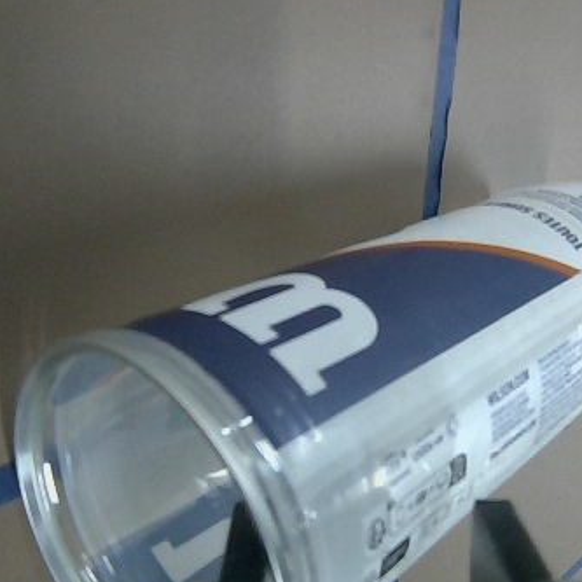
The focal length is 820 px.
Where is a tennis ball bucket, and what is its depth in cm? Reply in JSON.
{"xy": [353, 394], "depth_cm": 15.3}
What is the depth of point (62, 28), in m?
0.162
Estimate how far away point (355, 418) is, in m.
0.151
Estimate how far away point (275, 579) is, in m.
0.133
